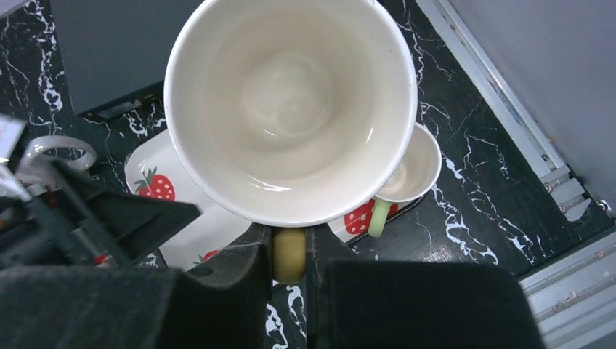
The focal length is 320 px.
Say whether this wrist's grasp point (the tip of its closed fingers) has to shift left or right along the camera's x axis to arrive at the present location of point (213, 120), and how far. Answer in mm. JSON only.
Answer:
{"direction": "left", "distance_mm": 26}

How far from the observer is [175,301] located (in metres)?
0.039

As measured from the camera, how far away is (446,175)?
0.395 m

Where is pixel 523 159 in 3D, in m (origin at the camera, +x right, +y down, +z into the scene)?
(0.266, -0.023, 0.386)

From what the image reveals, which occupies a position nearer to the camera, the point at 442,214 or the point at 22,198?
the point at 22,198

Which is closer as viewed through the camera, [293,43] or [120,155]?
[293,43]

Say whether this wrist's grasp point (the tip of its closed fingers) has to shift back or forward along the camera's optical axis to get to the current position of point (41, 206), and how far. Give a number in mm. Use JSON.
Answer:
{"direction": "forward", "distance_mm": 90}

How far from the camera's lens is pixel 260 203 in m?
0.111

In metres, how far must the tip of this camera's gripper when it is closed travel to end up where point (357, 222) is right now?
0.257

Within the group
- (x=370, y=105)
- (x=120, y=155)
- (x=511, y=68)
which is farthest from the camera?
(x=120, y=155)

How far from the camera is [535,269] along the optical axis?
36.9 centimetres

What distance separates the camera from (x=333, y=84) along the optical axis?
0.126 metres

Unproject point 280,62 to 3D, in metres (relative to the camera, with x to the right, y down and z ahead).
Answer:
(-0.011, -0.045, 0.124)

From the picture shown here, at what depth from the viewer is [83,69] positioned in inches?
16.83

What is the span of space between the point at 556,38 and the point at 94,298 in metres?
0.456

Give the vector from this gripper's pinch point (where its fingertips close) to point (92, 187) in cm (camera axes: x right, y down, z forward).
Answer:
(-16.1, -1.0, 9.5)

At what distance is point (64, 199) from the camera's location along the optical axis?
0.245 metres

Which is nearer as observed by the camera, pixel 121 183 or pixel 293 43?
pixel 293 43

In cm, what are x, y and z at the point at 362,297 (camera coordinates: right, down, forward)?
(0.5, 1.2, 3.2)

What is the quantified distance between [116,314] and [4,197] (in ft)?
0.989

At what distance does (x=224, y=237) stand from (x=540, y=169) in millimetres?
414

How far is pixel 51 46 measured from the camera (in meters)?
0.493

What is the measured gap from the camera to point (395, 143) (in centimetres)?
10.4

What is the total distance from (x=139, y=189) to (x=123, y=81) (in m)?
0.147

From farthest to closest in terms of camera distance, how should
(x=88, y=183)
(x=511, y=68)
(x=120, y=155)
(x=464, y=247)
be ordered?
1. (x=120, y=155)
2. (x=511, y=68)
3. (x=464, y=247)
4. (x=88, y=183)

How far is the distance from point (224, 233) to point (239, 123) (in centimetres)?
31.7

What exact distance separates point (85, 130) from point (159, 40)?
0.591ft
